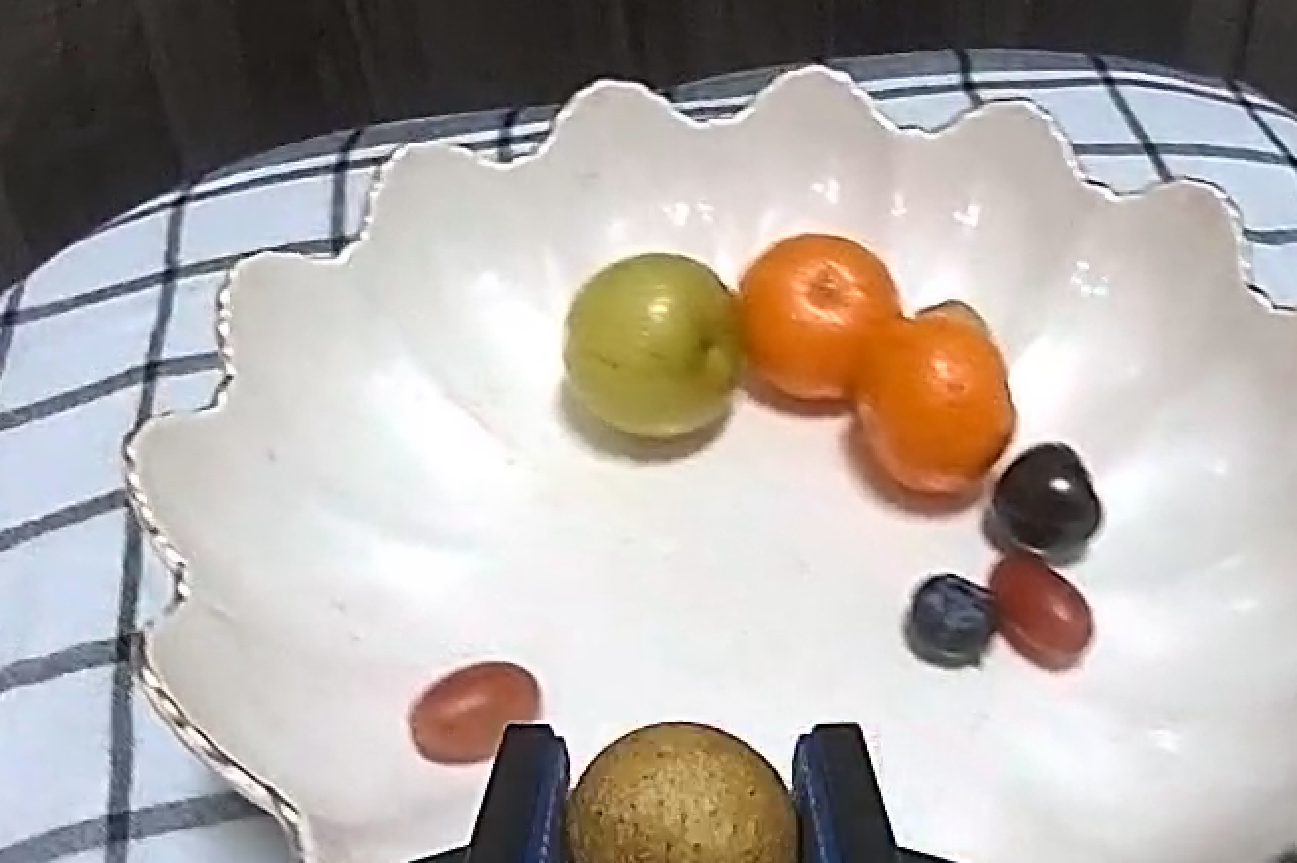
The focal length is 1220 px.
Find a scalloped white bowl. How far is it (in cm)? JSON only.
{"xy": [299, 375], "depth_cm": 29.3}
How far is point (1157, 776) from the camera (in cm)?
24.5
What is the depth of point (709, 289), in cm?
31.2
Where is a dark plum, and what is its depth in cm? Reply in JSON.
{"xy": [1046, 497], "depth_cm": 28.6}
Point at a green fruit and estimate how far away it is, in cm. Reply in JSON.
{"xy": [650, 345], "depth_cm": 30.2}
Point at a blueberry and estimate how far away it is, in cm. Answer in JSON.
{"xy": [953, 616], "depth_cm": 26.9}
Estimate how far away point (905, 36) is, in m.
0.647
